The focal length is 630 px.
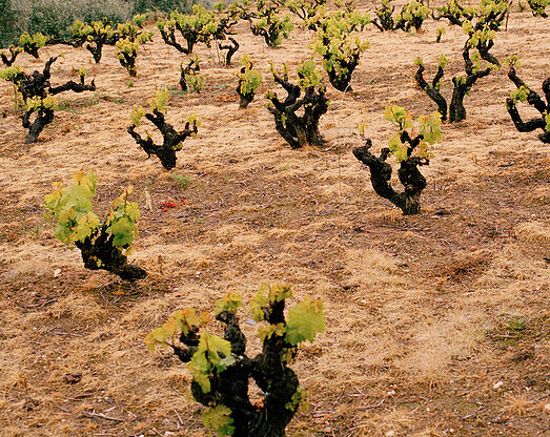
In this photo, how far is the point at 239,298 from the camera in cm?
444

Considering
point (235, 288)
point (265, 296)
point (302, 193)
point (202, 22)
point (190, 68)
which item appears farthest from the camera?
point (202, 22)

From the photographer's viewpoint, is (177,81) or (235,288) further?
(177,81)

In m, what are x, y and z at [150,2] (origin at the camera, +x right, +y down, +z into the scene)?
(-7.67, -13.48, 38.75)

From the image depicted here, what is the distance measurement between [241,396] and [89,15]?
1306 inches

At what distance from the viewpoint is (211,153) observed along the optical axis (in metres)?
11.7

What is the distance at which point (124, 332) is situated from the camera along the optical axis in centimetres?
651

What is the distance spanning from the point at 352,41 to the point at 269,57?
17.5 ft

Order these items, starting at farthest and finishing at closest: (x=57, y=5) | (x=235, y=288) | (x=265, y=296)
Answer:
(x=57, y=5), (x=235, y=288), (x=265, y=296)

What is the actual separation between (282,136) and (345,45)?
12.2ft

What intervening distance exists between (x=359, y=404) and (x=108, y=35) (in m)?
20.2

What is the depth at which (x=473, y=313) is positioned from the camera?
594 cm

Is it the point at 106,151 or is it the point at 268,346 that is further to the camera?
the point at 106,151

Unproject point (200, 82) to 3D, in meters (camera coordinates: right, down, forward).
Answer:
(-1.81, -3.38, 15.45)

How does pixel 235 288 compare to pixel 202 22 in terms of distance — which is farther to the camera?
pixel 202 22

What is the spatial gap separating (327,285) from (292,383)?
2.64 meters

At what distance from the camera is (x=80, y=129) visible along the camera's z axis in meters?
14.1

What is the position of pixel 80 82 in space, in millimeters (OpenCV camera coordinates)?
(-4987, -3589, 16695)

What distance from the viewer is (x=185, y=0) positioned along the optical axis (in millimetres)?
39180

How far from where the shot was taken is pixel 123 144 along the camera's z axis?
12773mm

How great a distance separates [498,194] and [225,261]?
12.6 ft

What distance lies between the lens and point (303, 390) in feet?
14.0

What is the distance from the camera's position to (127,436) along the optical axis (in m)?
5.07
